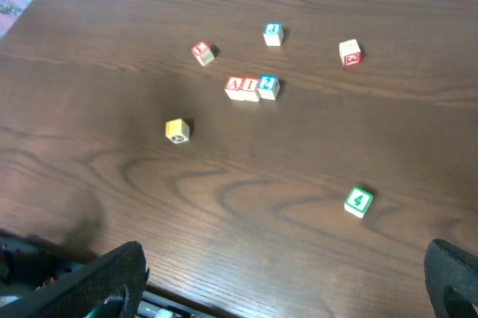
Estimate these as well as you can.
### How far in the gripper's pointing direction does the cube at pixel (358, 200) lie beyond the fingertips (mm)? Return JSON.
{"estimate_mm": 264}

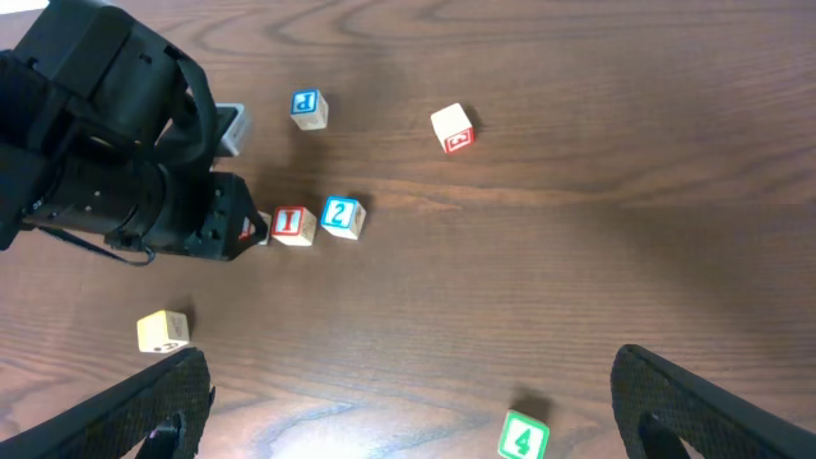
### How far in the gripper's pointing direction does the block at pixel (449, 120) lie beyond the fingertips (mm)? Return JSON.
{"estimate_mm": 328}

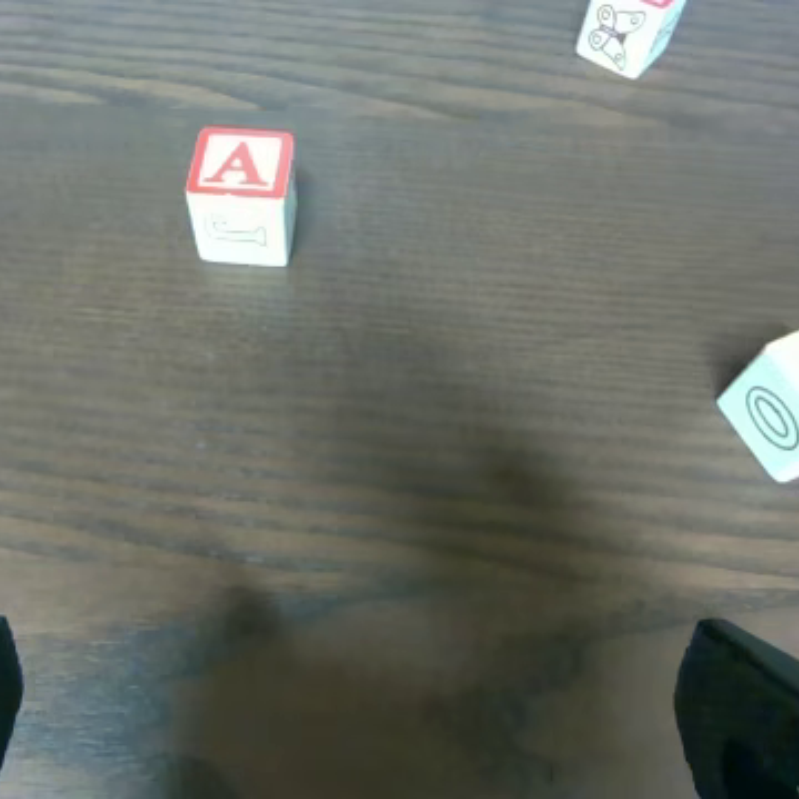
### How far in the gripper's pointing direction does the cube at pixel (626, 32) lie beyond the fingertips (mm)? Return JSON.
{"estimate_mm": 246}

